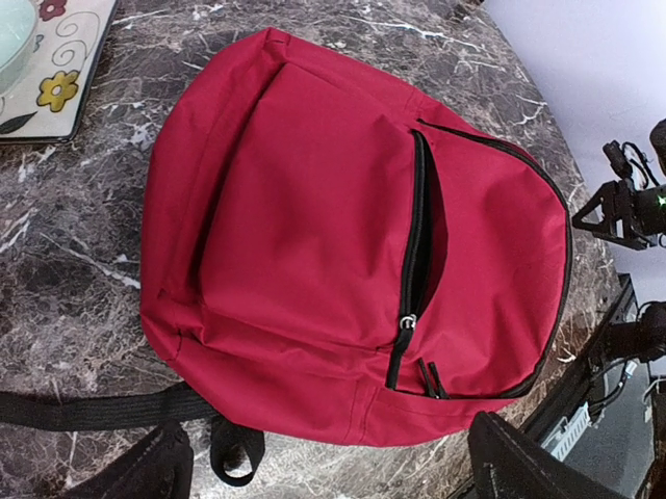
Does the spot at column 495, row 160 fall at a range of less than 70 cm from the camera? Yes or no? Yes.
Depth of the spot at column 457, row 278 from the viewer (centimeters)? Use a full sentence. Seen from the camera, the spot at column 457, row 278 lies at a depth of 33.2 cm.
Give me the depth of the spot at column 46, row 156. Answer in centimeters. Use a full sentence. From the lens, the spot at column 46, row 156 is about 24.0 cm away.
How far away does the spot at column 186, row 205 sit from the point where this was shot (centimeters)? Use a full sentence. The z-distance from the camera to the spot at column 186, row 205 is 22.9 cm.
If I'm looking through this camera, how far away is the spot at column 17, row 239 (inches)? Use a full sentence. Seen from the camera, the spot at column 17, row 239 lies at a depth of 8.6 in.
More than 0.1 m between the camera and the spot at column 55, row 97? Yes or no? Yes.
